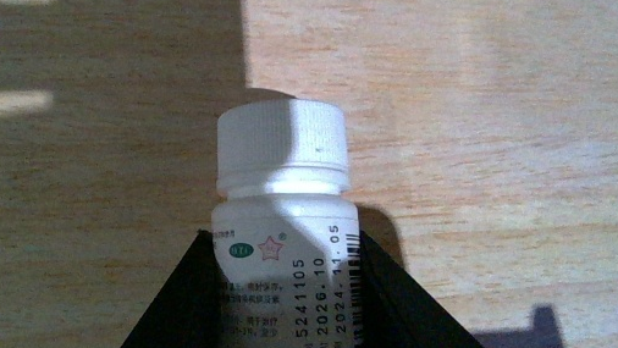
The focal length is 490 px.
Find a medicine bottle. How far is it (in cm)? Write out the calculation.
Location: (283, 211)
Edges: (218, 263), (362, 263)
Apparent span = 362 - 218 = 144 px
True span ≈ 2.6 cm
Distance from the camera = focal length · true span / apparent span = 490 · 2.6 / 144 = 8.8 cm
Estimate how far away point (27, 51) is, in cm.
12.0
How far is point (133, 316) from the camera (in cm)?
10.8
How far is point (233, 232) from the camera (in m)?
0.087
